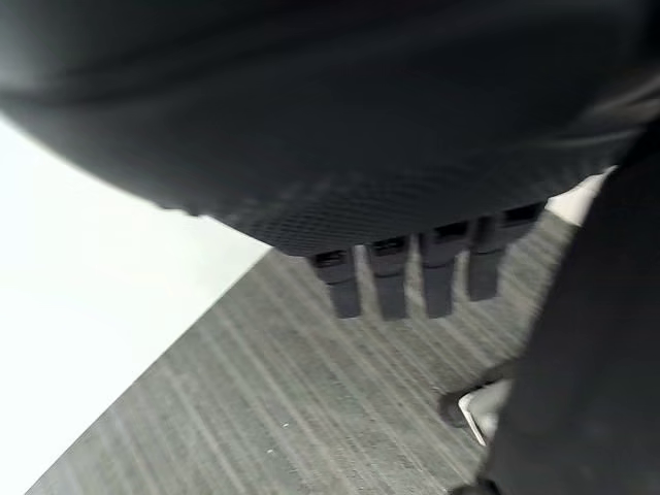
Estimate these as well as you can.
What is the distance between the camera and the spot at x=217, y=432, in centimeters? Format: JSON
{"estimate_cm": 59.9}
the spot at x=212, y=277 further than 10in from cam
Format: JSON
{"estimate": true}
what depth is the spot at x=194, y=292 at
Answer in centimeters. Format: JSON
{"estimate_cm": 63.8}
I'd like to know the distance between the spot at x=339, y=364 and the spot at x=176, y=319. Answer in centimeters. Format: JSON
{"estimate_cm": 34.9}
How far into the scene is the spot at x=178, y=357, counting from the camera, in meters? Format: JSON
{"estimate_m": 0.634}
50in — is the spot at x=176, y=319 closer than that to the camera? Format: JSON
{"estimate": true}
